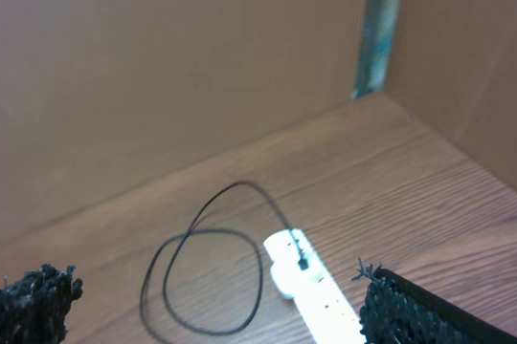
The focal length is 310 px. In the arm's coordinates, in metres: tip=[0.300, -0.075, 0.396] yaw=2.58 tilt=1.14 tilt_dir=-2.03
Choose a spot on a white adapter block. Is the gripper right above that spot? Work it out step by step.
White adapter block: at (306, 286)
Spot straight below the gripper: below the image
Offset right in the image ~ 0.045 m
Offset up in the image ~ 0.128 m
Image right, in the arm's axes = (cos(yaw), sin(yaw)) = (cos(2.58), sin(2.58)) = (-0.846, 0.533)
Image up, in the arm's axes = (-sin(yaw), cos(yaw)) = (-0.533, -0.846)
Move = offset right * image right + offset up * image up = 0.045 * (-0.846, 0.533) + 0.128 * (-0.533, -0.846) = (-0.106, -0.084) m
Target = tip + move = (0.300, -0.075) + (-0.106, -0.084) = (0.194, -0.159) m
Length of the move = sqrt((-0.106)**2 + (-0.084)**2) = 0.135 m
Lined up (within 0.02 m)? 0.135 >= 0.02, so no
